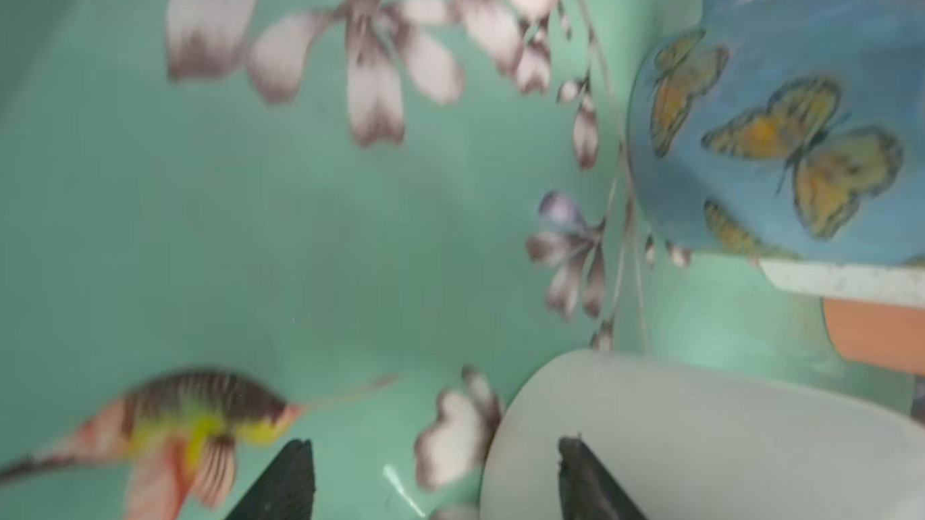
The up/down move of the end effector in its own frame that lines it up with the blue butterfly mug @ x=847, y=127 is 5.1 centimetres up.
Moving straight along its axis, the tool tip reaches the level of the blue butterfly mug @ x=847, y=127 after 4.8 centimetres.
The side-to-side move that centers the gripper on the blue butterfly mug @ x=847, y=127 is 10.4 centimetres to the right.
